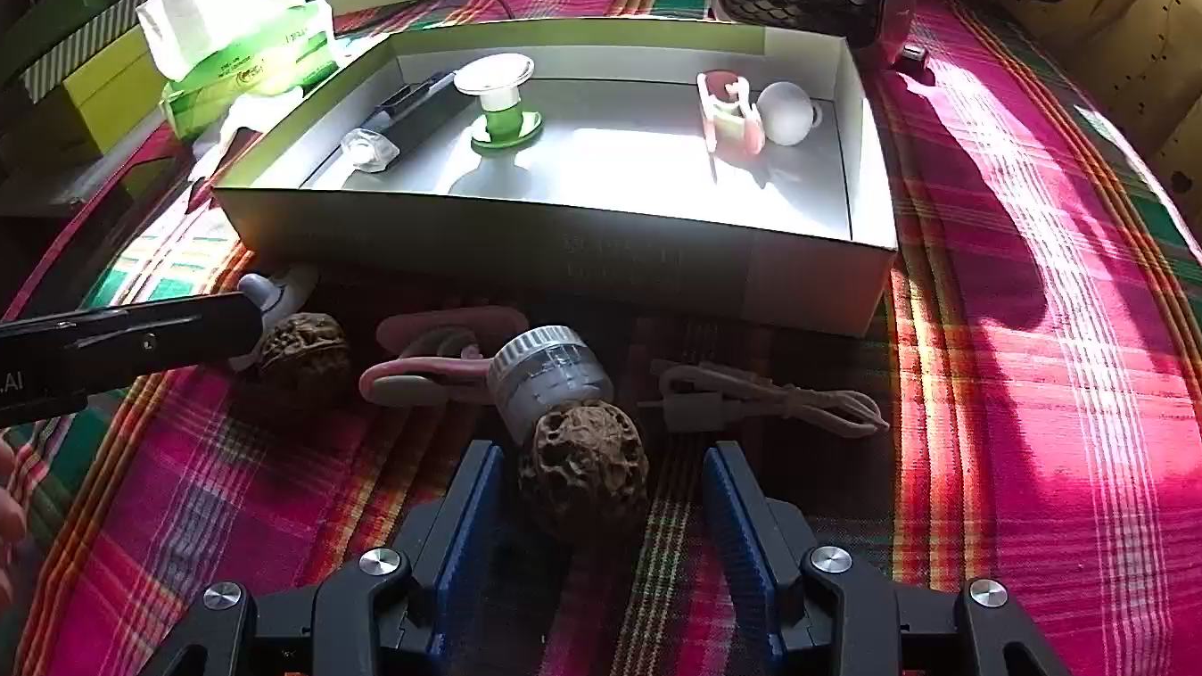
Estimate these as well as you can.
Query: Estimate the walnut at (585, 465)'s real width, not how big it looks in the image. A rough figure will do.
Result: 3 centimeters
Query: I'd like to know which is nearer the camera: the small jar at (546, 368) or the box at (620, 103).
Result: The small jar
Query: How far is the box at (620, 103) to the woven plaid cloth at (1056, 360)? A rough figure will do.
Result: 21 centimeters
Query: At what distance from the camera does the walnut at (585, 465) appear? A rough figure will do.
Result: 11 centimeters
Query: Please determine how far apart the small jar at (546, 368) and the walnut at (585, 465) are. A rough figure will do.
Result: 3 centimeters
